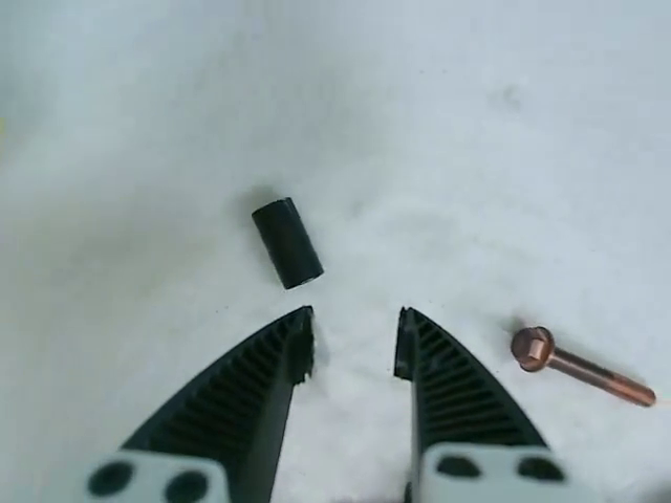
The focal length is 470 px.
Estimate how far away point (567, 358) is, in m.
0.200
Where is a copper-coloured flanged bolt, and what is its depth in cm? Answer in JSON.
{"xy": [577, 364], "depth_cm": 20.1}
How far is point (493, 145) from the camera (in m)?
0.208
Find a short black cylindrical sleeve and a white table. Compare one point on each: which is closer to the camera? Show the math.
Short black cylindrical sleeve: pixel (286, 242), depth ≈ 18.1 cm
White table: pixel (472, 125), depth ≈ 20.7 cm
Depths: 18.1 < 20.7
Answer: short black cylindrical sleeve
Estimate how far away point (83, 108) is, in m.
0.185
